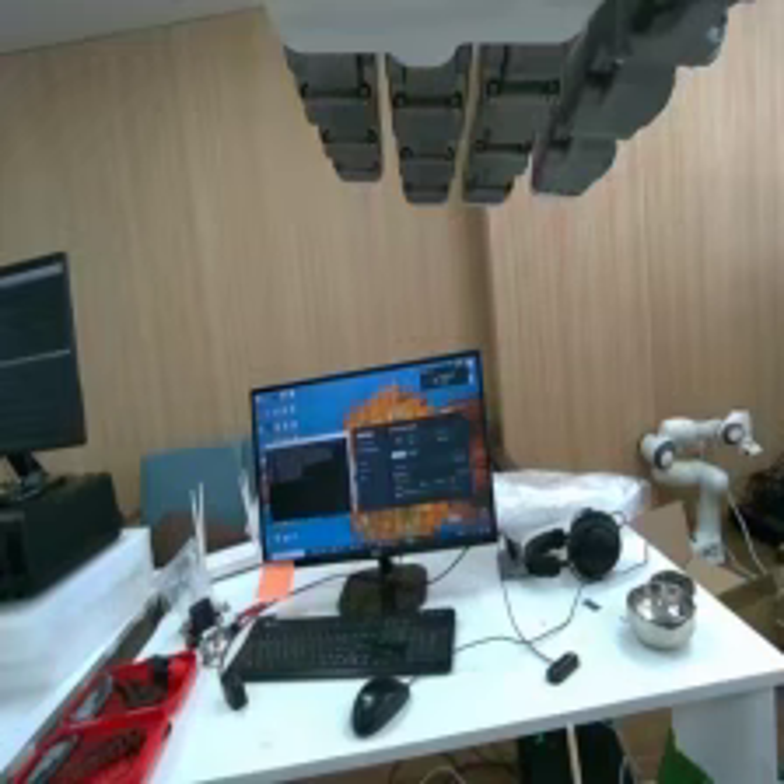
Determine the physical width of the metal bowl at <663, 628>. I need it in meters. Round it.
0.11 meters
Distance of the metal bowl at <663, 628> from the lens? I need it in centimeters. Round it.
79 centimeters
